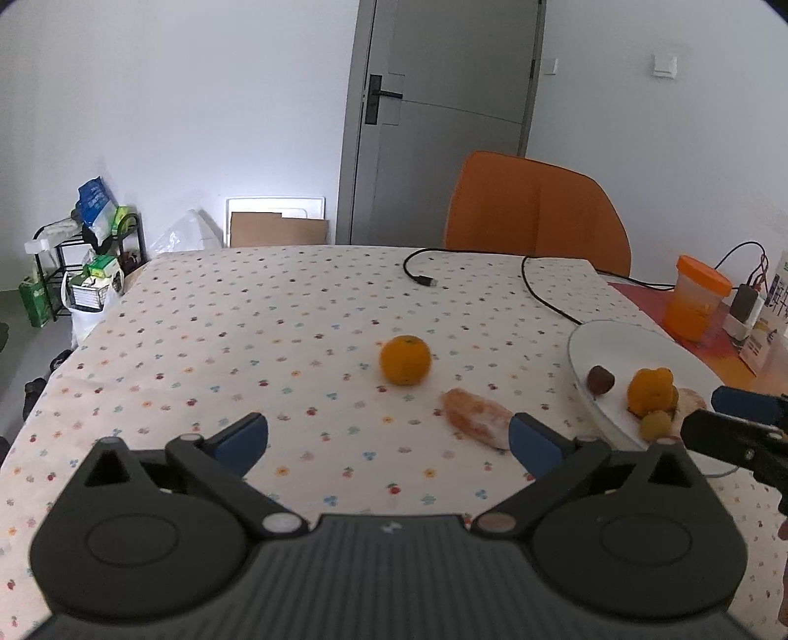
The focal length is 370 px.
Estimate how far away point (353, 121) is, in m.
1.412
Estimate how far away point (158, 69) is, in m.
1.085
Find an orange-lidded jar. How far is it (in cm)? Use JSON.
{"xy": [702, 287], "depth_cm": 37.8}
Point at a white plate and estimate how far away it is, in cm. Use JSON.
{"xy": [622, 347], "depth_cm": 32.2}
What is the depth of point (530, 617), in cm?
3.6
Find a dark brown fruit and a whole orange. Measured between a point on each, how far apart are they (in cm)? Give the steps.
Dark brown fruit: pixel (600, 381), depth: about 27.3 cm
Whole orange: pixel (406, 358), depth: about 26.8 cm
Difference in the image plane: about 16.8 cm
Depth difference = 27.3 - 26.8 = 0.5 cm
Straight-line distance = sqrt(difference in the image plane^2 + depth difference^2) = sqrt(16.8^2 + 0.5^2) = 16.8 cm
